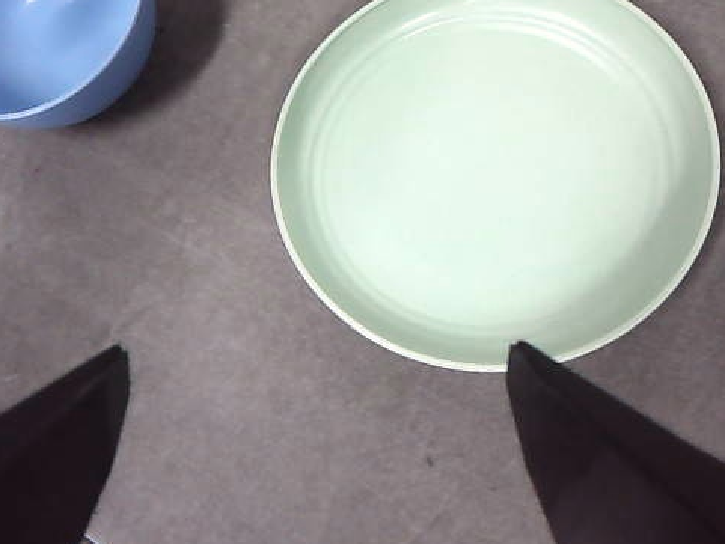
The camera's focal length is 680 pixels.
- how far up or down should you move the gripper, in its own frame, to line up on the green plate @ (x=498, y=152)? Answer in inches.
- Down: 1.0 inches.
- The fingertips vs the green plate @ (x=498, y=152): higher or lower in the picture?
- Lower.
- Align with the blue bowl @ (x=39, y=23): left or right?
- Left.
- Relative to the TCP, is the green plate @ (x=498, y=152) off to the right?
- Yes.
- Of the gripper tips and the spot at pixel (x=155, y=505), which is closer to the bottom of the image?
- The spot at pixel (x=155, y=505).
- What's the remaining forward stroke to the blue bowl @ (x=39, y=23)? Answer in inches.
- 13.0 inches.
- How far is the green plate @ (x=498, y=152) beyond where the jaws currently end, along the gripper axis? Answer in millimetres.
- 218 millimetres.
